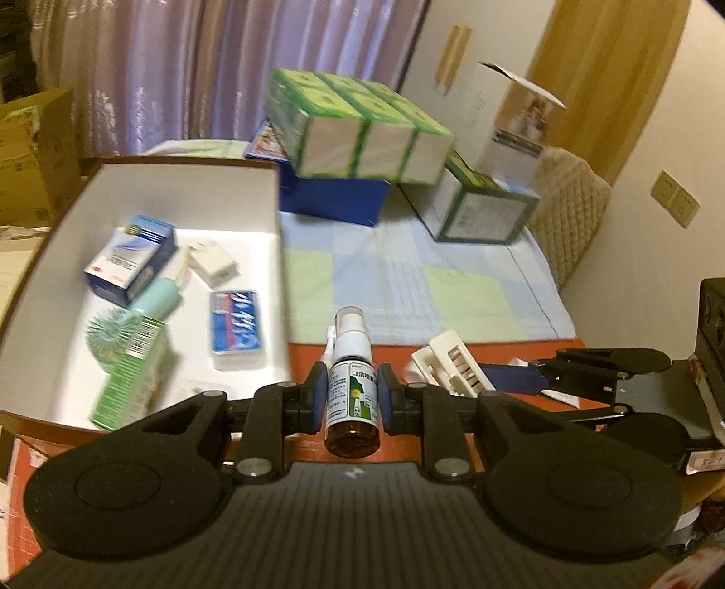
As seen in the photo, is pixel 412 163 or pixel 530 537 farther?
pixel 412 163

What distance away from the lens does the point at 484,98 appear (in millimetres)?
482

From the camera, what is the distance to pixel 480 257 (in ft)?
1.925

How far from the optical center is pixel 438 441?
70mm

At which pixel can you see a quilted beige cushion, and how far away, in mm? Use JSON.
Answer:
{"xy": [571, 218], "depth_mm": 813}

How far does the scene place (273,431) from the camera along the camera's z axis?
7.5 centimetres

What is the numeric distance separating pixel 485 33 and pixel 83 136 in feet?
5.858

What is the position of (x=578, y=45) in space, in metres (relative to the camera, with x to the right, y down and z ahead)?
(0.526, -0.570, 0.505)

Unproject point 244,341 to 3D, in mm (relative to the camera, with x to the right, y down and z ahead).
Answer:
(-107, 52, 314)

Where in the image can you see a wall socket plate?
(675, 200)

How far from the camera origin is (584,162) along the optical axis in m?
0.708

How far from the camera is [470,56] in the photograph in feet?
2.591

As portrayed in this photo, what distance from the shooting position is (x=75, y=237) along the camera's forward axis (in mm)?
282

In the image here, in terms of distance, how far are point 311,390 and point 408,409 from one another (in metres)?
0.033

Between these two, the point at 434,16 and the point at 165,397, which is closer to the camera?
the point at 165,397

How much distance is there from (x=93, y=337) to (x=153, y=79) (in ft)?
4.681

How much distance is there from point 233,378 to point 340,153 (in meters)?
0.317

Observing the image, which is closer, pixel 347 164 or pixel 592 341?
pixel 347 164

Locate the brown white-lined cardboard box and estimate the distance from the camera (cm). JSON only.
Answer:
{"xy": [181, 218], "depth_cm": 42.3}

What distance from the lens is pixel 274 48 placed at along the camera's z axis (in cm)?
112.3
